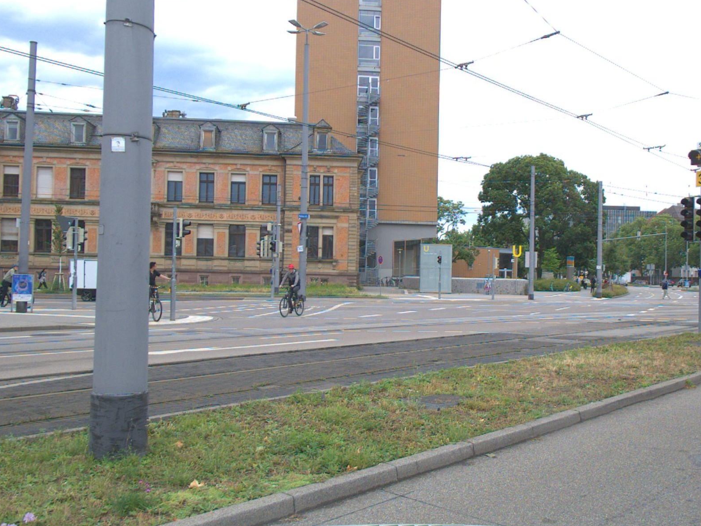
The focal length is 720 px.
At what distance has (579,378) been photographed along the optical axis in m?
9.42

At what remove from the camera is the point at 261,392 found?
29.4 feet

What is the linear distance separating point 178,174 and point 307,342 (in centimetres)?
4804

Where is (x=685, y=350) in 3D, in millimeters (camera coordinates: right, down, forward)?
(6257, 1564, 13186)

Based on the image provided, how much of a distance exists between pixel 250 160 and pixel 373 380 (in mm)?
53479

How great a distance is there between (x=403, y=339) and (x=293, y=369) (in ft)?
17.1

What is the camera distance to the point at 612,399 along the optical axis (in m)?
7.92

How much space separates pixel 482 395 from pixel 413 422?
6.02ft

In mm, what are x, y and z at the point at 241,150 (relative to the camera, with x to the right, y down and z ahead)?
(-9198, -9028, 60847)

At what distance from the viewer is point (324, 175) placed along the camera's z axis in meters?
60.6

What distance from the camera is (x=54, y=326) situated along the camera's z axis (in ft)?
63.6

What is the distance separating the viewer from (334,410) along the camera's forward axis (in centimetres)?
693

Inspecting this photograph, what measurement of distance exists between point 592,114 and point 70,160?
50.8 metres

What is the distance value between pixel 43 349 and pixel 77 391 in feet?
17.8

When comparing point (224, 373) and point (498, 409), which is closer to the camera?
point (498, 409)

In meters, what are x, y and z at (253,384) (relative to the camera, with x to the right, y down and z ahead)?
(-1.27, 1.52, 9.47)

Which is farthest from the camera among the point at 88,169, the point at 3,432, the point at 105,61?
the point at 88,169

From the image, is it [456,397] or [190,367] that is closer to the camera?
[456,397]

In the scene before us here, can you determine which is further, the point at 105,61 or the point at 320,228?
the point at 320,228

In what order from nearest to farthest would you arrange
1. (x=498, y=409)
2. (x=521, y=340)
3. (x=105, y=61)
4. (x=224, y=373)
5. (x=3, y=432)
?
(x=105, y=61) < (x=3, y=432) < (x=498, y=409) < (x=224, y=373) < (x=521, y=340)

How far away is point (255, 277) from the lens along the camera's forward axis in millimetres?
60739

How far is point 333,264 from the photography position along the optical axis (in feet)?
198

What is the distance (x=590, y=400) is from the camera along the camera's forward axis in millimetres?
8045
